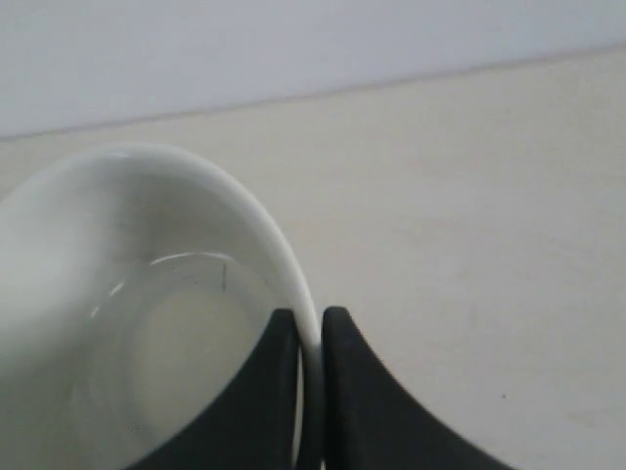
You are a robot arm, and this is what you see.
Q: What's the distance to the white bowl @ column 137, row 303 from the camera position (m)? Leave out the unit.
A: 0.154
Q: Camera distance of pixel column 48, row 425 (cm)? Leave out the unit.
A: 13.7
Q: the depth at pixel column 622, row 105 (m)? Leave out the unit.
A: 0.238
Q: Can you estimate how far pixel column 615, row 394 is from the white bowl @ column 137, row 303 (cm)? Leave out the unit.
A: 18.9
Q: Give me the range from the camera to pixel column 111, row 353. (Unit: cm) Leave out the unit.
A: 15.0
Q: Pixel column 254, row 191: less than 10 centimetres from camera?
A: No
